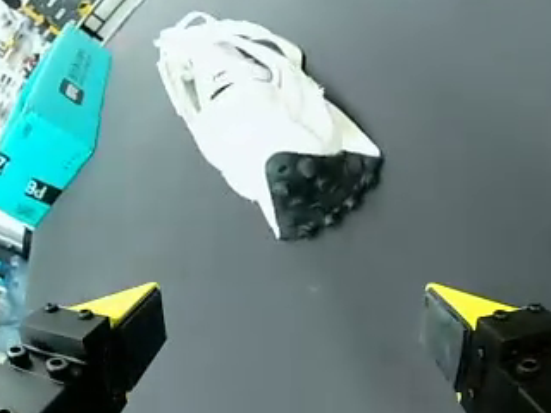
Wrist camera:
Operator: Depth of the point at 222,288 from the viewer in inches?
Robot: about 11.2 inches
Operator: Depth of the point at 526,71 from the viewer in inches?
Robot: about 7.4 inches
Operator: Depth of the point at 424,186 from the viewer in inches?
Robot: about 8.4 inches
